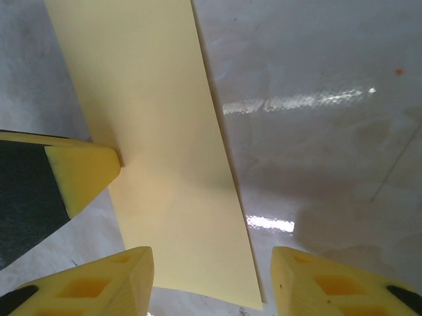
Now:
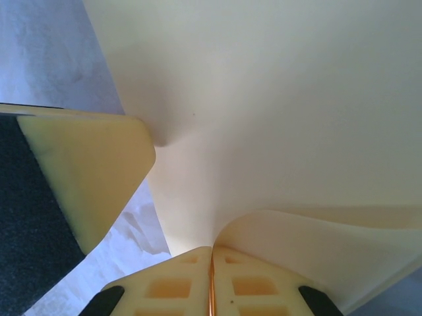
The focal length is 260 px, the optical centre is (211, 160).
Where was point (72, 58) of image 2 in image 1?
[35, 39]
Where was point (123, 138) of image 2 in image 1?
moved
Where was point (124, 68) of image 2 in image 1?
[66, 40]
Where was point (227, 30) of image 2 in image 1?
[111, 8]
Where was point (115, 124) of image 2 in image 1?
moved
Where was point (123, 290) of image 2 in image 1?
on the gripper
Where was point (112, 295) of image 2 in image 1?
on the gripper
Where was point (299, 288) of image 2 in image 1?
on the gripper
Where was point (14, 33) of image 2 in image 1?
out of view
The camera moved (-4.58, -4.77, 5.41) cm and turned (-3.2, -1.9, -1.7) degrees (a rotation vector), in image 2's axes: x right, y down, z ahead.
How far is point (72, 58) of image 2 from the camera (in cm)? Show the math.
Match in image 1: (35, 39)
Lens distortion: small
Corrected for the turn = (35, 39) rotated by (3.2, 1.9, 1.7) degrees = (46, 19)
Shift in y = 19 − 58 = -39 px
Pixels from centre = 19 − 160 = -141 px
Depth = (focal length × move down − pixels from centre × move ahead) / shift = (260 × (-4.77) − (-141) × 5.41) / (-39) = (-1240.2 − (-762.81)) / (-39) = -477.39 / (-39) = 12.2 cm
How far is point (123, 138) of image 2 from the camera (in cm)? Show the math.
Match in image 1: it moved, so can't triangulate
Estimated depth ≈ 7.7 cm
